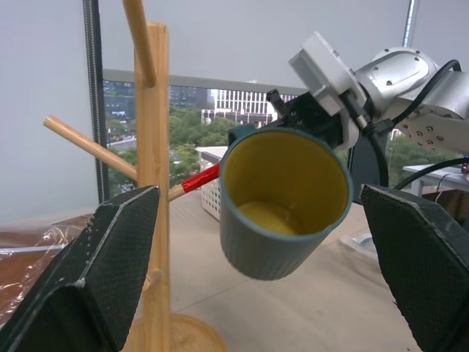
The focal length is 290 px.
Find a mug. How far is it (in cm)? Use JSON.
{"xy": [267, 212], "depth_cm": 25.4}
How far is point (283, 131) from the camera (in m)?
0.200
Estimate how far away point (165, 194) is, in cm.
21.4
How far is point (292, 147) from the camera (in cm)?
21.0
